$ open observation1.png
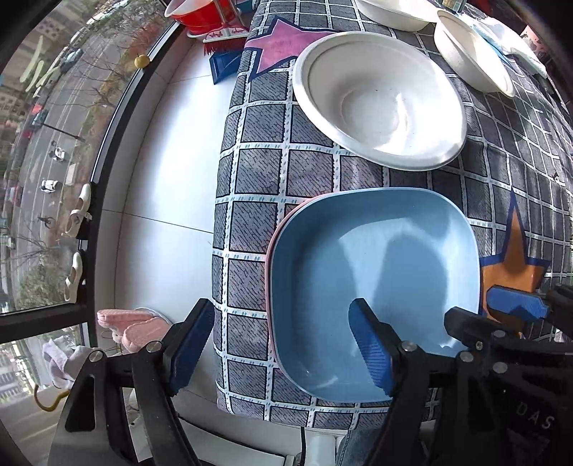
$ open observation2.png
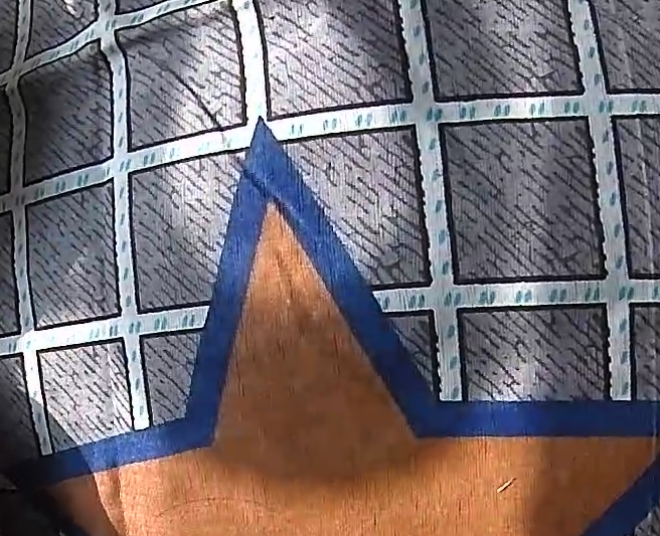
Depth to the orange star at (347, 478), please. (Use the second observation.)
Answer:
17.8 cm.
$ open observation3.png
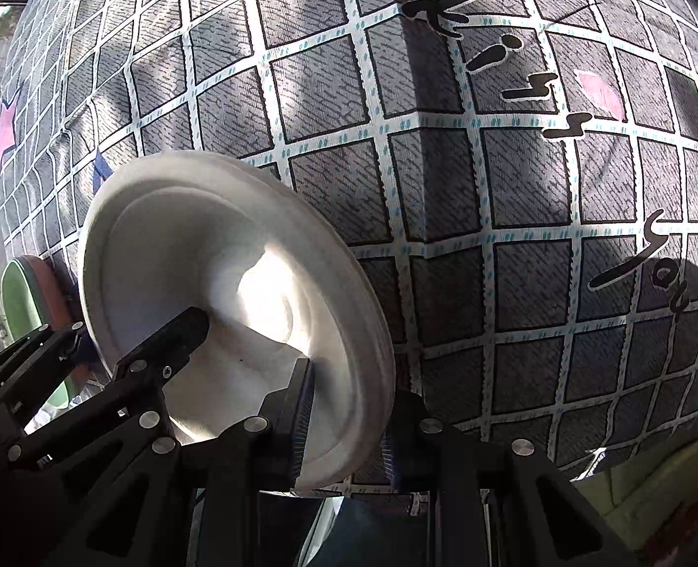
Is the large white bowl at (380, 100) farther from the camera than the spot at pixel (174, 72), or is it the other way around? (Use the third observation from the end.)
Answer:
The spot at pixel (174, 72).
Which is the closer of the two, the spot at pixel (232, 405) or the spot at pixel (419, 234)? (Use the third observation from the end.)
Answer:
The spot at pixel (419, 234).
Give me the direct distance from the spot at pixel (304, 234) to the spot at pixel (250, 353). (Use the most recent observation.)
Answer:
8.8 cm.
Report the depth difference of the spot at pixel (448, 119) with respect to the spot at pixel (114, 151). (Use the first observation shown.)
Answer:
-68.7 cm.
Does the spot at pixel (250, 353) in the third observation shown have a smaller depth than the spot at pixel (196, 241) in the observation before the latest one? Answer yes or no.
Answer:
Yes.
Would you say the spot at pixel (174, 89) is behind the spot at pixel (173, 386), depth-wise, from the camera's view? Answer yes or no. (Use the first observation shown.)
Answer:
Yes.
